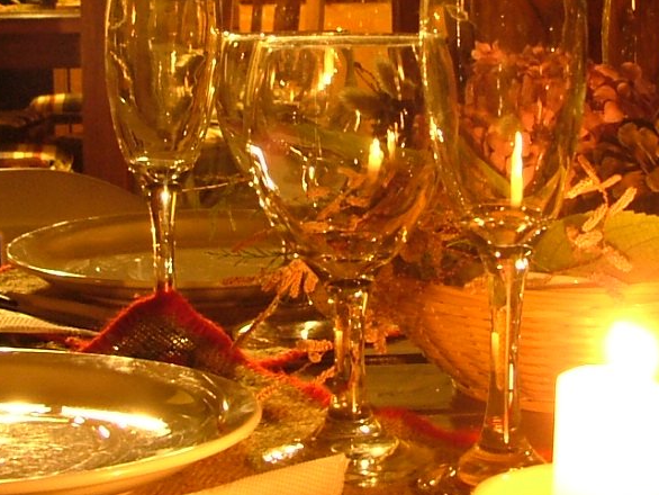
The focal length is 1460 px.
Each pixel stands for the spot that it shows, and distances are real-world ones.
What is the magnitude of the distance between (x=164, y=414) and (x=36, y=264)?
42cm

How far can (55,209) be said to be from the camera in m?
1.70

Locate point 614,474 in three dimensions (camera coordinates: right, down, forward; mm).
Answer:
(104, 83, 535)

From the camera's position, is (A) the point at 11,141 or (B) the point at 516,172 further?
(A) the point at 11,141

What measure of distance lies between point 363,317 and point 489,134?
0.14 meters

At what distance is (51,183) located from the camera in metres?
1.72

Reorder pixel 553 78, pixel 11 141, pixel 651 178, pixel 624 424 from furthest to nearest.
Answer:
pixel 11 141, pixel 651 178, pixel 553 78, pixel 624 424

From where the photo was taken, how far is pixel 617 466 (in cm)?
53

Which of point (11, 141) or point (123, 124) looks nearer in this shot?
point (123, 124)

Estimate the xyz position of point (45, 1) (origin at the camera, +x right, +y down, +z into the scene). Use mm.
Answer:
(-911, -789, 4680)

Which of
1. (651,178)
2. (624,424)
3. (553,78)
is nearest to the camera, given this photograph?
(624,424)

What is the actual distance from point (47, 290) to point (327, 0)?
233 cm

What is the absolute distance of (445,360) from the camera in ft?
2.68

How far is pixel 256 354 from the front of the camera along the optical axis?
0.96m

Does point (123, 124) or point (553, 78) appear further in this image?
point (123, 124)

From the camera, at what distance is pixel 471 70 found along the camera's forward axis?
0.65 metres

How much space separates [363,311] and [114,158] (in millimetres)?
2715

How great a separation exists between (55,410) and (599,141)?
0.37 m

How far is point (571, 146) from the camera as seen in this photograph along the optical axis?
675 millimetres

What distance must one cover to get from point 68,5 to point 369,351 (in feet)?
13.5

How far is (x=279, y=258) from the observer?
94cm

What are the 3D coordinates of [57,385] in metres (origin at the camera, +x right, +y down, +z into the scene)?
(-0.14, 0.07, 0.76)

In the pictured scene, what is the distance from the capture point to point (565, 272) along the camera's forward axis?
30.1 inches
